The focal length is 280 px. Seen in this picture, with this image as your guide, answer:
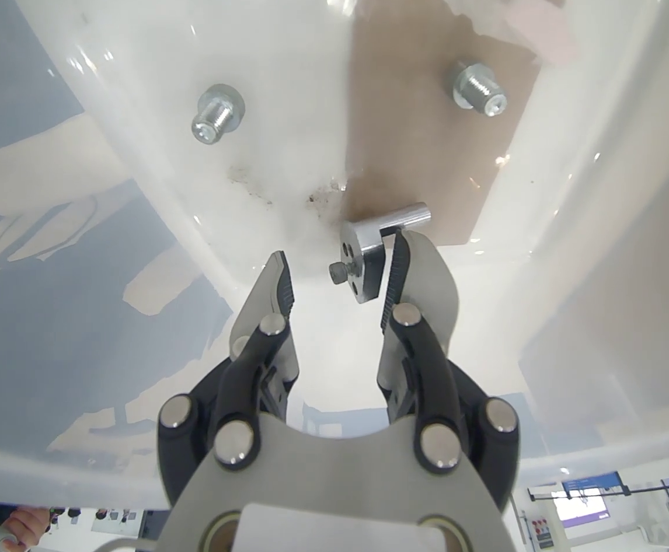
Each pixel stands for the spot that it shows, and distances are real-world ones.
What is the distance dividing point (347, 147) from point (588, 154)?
0.097 m

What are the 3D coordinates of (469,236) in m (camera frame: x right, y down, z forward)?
(0.069, -0.020, 0.138)

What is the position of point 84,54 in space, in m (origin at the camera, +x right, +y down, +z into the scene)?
(-0.069, -0.061, 0.065)

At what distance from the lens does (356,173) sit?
105 mm

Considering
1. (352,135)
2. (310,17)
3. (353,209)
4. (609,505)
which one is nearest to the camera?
(310,17)

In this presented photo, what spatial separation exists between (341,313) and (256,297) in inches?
3.66

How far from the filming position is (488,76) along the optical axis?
79mm

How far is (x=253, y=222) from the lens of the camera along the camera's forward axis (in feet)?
0.391

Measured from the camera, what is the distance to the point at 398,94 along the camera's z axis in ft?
0.273

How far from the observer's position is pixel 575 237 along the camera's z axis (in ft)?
0.474

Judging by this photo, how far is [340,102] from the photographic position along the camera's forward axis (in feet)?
0.274

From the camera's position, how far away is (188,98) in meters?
0.078

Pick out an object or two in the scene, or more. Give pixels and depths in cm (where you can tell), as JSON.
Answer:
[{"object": "flanged pin", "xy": [359, 252]}, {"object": "cardboard sheet", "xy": [418, 151], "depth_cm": 10.0}, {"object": "desk", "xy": [277, 151], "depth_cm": 9.5}]

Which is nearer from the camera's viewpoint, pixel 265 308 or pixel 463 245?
pixel 265 308

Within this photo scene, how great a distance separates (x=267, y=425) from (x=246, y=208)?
0.081 m

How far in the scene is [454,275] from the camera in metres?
0.164

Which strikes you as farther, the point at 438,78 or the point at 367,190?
the point at 367,190

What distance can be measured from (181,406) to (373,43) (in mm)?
110
